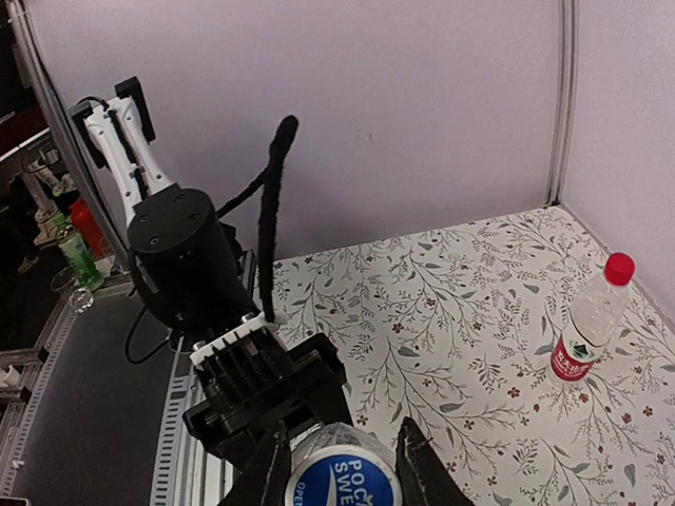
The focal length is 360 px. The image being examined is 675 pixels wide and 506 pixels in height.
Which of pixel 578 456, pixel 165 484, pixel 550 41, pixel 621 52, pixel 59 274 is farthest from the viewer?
pixel 59 274

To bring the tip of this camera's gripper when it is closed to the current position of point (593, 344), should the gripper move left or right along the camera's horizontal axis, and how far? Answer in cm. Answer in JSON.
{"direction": "right", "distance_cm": 28.2}

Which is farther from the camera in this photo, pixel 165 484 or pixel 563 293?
pixel 563 293

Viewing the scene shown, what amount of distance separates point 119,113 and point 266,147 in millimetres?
351

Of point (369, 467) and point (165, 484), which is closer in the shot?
point (369, 467)

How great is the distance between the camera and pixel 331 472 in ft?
0.220

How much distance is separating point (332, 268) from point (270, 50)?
1.374ft

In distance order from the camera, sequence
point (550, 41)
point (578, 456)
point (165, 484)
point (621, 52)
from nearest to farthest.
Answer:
point (578, 456) → point (165, 484) → point (621, 52) → point (550, 41)

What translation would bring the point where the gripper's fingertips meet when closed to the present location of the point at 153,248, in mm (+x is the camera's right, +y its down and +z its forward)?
(-102, -54, 85)

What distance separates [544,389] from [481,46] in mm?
593

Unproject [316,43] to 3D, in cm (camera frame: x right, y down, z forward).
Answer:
(-3.8, -35.5, 54.5)

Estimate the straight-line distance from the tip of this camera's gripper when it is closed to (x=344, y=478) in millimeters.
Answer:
29

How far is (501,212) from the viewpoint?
0.801m

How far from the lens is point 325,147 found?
26.21 inches

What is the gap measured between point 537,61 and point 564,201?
0.339m

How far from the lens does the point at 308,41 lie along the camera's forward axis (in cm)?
54.2

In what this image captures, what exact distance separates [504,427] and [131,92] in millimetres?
608

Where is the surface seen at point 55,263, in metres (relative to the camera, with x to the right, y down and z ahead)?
(-2.527, 0.106, 2.518)

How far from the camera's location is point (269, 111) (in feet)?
2.000

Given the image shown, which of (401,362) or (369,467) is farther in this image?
(401,362)

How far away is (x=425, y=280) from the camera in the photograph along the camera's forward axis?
625mm

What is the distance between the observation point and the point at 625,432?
327 mm

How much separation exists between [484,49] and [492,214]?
15.24 inches

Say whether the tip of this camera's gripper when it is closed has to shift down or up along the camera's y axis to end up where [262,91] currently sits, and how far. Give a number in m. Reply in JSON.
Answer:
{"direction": "up", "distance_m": 0.336}

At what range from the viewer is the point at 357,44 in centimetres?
55.3

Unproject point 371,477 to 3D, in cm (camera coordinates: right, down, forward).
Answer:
(0.7, 4.7, 6.5)

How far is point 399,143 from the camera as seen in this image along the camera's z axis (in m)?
0.677
